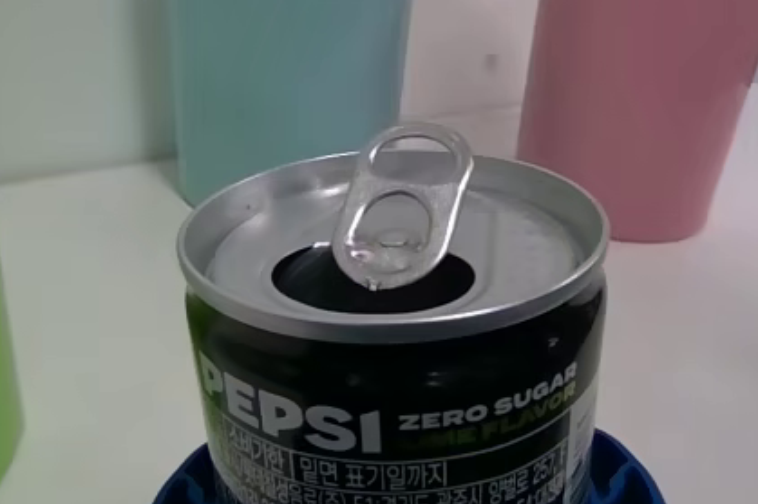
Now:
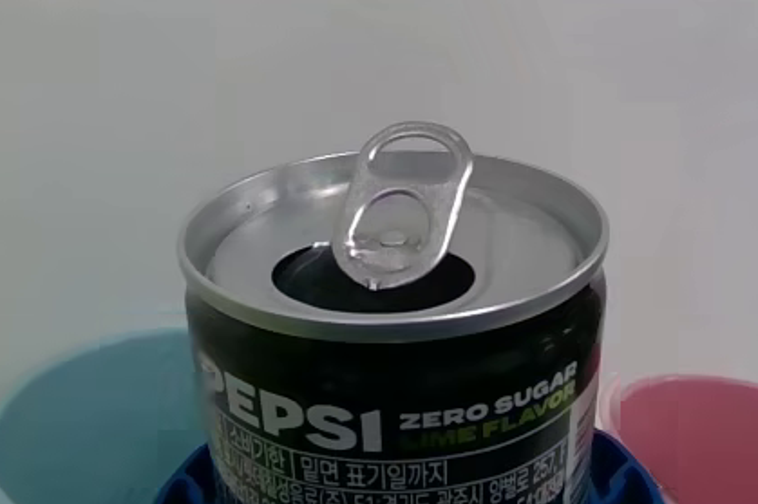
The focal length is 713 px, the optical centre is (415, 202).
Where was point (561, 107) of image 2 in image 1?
out of view
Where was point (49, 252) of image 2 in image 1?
out of view
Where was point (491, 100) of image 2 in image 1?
out of view
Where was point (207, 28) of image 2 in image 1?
out of view
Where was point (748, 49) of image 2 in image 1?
out of view
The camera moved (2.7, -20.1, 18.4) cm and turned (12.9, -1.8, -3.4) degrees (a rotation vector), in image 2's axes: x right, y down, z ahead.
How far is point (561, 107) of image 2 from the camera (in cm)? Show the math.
In image 1: out of view, so can't triangulate
Estimated depth ≈ 43.5 cm
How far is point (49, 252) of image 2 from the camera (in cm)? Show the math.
In image 1: out of view, so can't triangulate
Estimated depth ≈ 30.5 cm
